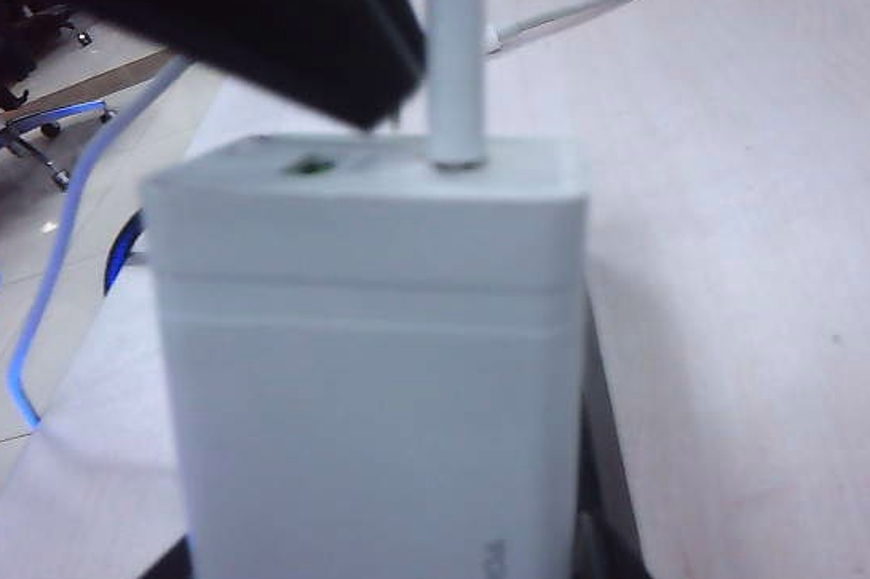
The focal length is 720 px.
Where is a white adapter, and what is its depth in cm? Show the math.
Location: (374, 316)
Edge pixels: (170, 382), (578, 382)
Size in pixels = 578 - 170 = 408 px
Real size ~ 4.2 cm
Distance from the camera = focal length * real size / size in pixels = 720 * 4.2 / 408 = 7.4 cm
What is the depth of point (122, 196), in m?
2.367
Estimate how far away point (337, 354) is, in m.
0.072
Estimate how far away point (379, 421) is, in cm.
7.3
